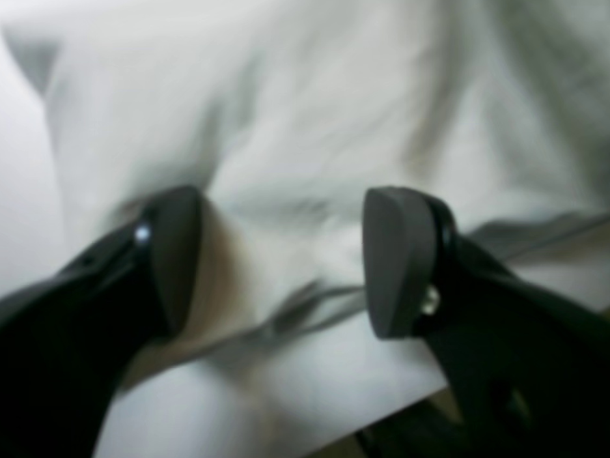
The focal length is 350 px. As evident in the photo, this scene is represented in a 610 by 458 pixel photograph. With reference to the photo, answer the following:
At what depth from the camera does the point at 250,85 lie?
4.24 inches

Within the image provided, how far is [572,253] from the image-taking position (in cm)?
17.6

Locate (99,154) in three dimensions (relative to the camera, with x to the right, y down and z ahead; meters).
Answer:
(-0.064, -0.023, 0.106)

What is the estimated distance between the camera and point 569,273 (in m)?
0.177

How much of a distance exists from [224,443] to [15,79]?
178mm

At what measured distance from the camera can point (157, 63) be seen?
108 mm

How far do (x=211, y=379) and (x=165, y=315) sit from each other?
82 mm

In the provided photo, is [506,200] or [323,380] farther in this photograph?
[323,380]

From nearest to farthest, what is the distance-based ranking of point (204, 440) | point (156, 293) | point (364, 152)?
point (156, 293) → point (364, 152) → point (204, 440)

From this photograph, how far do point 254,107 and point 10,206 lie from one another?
0.111m

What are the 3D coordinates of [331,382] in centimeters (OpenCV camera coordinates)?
(1.2, 7.1, 16.4)

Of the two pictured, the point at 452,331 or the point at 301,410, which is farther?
the point at 301,410

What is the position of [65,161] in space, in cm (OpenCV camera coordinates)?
(-7.6, -2.1, 10.8)

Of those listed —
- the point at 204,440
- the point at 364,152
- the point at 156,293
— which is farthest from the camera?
the point at 204,440

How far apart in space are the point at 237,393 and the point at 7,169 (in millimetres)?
135

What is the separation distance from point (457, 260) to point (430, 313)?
15mm

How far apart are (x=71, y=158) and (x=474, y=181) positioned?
0.426 feet

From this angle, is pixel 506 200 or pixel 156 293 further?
pixel 506 200

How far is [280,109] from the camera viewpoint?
10.9cm

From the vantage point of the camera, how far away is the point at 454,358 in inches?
3.28

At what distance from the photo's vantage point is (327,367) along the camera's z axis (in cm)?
16.4

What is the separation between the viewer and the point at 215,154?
110 mm

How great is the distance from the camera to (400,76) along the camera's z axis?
113 millimetres
